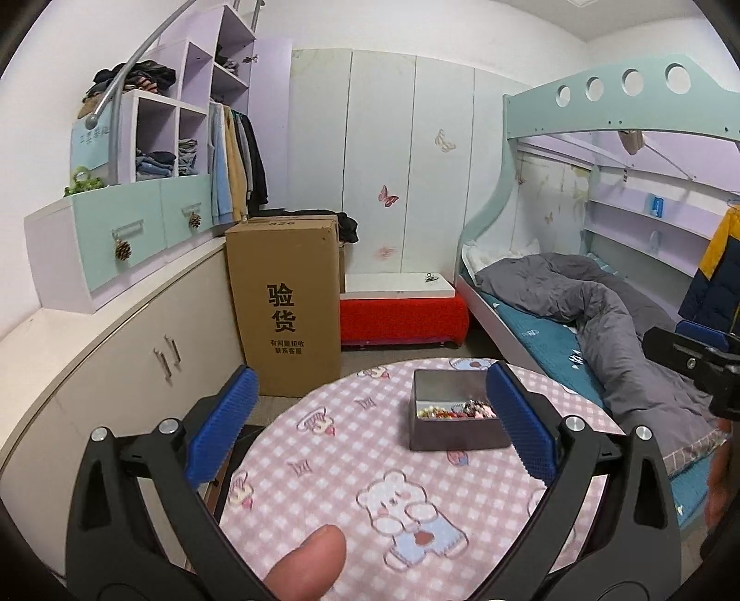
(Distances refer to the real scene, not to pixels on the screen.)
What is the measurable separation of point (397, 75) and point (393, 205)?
843 mm

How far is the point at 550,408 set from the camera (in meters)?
0.073

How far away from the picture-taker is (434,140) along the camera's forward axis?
5.108 ft

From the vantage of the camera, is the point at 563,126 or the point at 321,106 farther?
the point at 321,106

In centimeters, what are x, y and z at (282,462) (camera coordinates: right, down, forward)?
(-10.9, 21.4, 28.8)

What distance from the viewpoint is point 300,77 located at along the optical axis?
1337 millimetres

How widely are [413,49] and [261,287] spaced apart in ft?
5.442

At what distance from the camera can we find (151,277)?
0.677 metres

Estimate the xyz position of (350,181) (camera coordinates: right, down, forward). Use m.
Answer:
(-0.129, -0.618, 1.622)

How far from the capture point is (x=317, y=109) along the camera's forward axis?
1433 mm

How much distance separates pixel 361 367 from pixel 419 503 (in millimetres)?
1309

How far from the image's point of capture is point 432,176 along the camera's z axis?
164.4cm

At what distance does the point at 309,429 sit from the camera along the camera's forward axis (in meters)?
0.343

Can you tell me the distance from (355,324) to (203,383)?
2.954 feet

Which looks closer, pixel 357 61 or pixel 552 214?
pixel 357 61

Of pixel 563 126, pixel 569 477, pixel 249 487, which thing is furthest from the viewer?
pixel 563 126

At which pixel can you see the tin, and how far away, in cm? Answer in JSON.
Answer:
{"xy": [456, 424], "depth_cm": 28.9}

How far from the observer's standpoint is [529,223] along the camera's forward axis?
1.780 meters
